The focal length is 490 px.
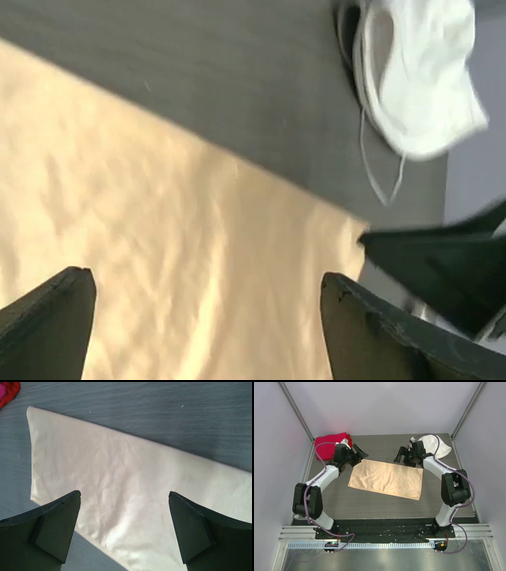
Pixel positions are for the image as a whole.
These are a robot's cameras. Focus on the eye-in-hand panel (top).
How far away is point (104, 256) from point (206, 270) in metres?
0.094

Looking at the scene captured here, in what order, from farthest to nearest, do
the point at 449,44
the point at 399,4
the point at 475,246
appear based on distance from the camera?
the point at 449,44
the point at 399,4
the point at 475,246

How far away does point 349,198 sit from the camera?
538 millimetres

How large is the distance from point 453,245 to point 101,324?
0.222 m

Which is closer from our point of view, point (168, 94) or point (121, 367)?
point (121, 367)

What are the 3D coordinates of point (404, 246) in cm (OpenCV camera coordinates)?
(9.3, 3.6, 31.1)

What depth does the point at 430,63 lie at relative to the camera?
593mm

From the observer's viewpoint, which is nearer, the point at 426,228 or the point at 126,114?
the point at 126,114

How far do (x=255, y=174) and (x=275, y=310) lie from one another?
126 mm

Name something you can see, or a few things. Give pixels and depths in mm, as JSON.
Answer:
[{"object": "white bucket hat", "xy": [421, 60], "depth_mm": 575}]

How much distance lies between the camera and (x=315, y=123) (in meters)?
0.483

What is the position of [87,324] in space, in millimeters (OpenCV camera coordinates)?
(-48, 39, 136)

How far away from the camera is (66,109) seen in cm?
27.8

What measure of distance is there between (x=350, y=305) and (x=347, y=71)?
0.440 meters

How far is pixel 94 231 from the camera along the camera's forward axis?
29.3 centimetres

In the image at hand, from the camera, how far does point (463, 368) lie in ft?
0.248

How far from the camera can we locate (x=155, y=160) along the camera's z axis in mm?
330

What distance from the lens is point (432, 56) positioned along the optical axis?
1.946ft
